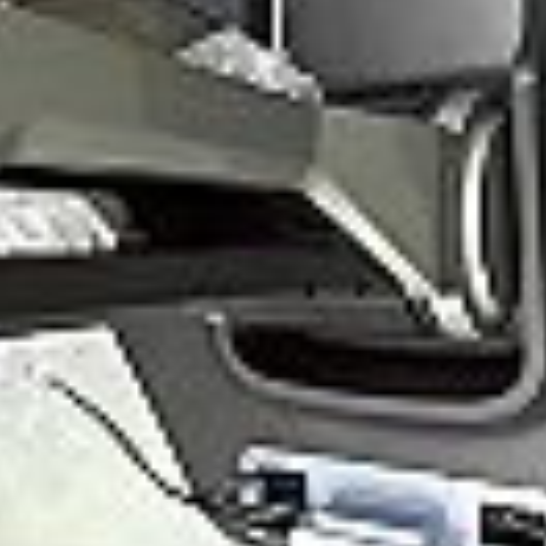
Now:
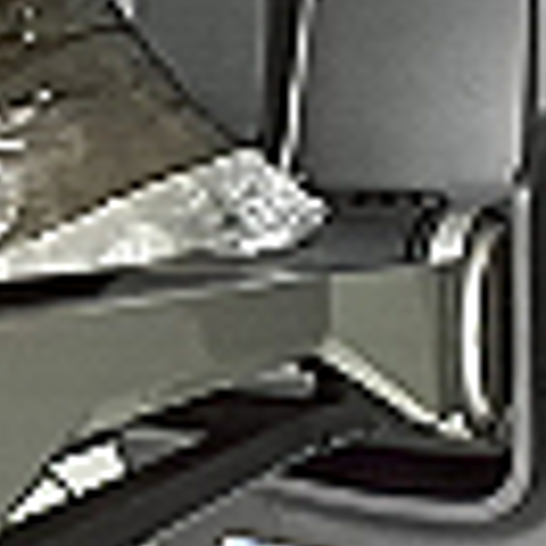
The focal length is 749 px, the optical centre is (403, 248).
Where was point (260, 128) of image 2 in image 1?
[242, 24]
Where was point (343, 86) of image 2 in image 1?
out of view
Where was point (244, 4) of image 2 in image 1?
out of view
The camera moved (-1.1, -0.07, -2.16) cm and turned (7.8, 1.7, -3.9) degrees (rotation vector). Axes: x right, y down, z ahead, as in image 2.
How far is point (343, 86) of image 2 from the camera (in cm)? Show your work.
In image 1: out of view, so can't triangulate
Estimated depth: about 52.8 cm
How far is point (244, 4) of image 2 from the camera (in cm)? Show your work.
In image 1: out of view, so can't triangulate
Estimated depth: about 52.9 cm
